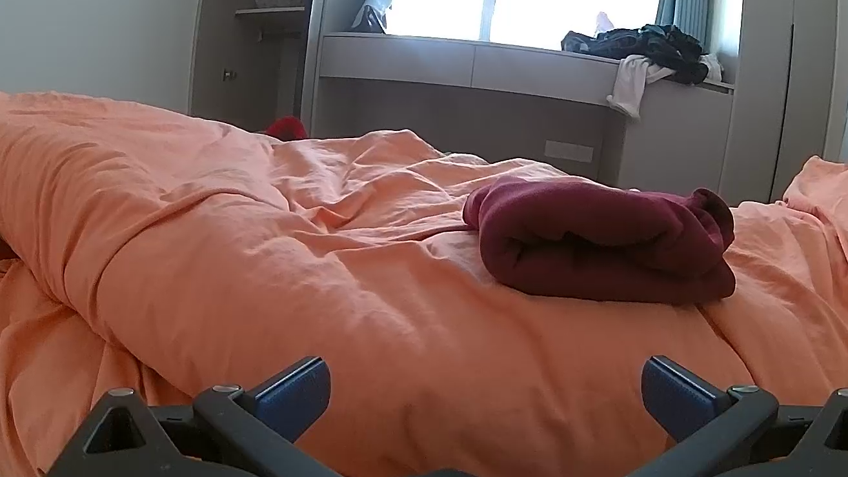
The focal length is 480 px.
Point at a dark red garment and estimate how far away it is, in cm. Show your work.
Pixel: (600, 243)
Edges: (594, 301), (604, 186)
Apparent size = sqrt((604 - 594)**2 + (301 - 186)**2) = 115 px
True size ~ 8.0 cm
Distance = focal length * true size / apparent size = 480 * 8.0 / 115 = 33.4 cm
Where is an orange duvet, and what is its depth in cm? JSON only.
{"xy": [287, 263], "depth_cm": 31.7}
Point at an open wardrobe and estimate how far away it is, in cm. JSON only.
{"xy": [246, 40], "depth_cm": 209.0}
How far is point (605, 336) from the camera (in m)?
0.297
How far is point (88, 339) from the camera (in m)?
0.321
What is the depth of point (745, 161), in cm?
192.1
